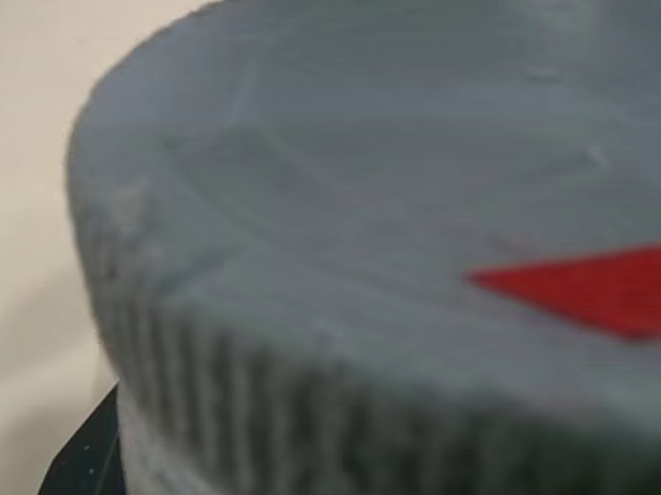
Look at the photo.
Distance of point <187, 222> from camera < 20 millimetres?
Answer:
nope
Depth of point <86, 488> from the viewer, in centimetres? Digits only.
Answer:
6.8
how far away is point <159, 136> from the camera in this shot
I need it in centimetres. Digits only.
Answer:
5.9
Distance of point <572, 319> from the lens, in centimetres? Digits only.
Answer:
4.6
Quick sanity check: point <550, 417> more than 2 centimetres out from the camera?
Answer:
yep
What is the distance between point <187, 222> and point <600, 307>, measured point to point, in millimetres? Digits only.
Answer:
28
